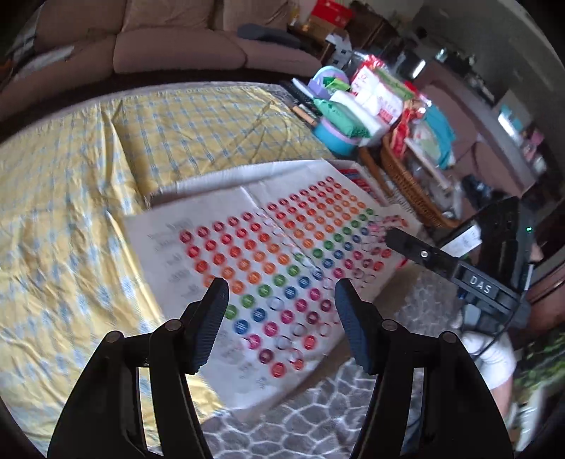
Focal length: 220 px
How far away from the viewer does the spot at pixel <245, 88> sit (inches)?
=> 18.8 in.
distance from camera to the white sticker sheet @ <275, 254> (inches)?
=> 7.0 in.
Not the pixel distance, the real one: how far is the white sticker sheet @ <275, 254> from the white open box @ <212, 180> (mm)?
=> 95 mm.
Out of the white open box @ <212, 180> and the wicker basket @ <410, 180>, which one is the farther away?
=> The wicker basket.
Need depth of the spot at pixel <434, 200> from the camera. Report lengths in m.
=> 0.438 m.
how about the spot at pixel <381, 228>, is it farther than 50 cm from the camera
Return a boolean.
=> False
